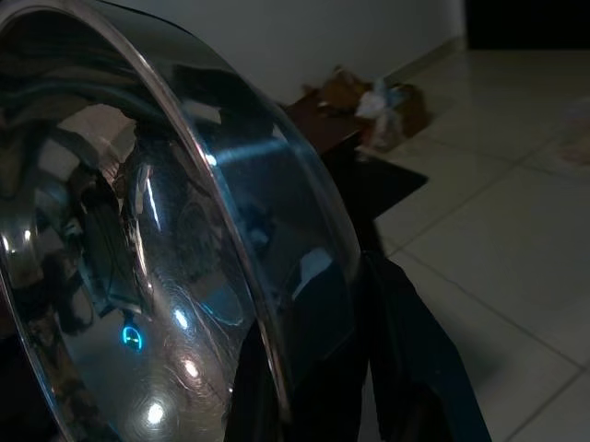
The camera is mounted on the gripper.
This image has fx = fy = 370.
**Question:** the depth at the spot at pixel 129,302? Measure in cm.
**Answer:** 16.9 cm.

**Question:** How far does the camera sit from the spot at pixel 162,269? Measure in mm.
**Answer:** 157 mm.

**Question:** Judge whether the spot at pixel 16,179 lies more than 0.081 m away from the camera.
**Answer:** Yes.

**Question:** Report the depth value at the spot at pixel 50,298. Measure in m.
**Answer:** 0.170 m.

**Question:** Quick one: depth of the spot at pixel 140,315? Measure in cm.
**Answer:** 16.9 cm.

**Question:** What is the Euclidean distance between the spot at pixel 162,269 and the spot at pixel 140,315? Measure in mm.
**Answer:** 29 mm.

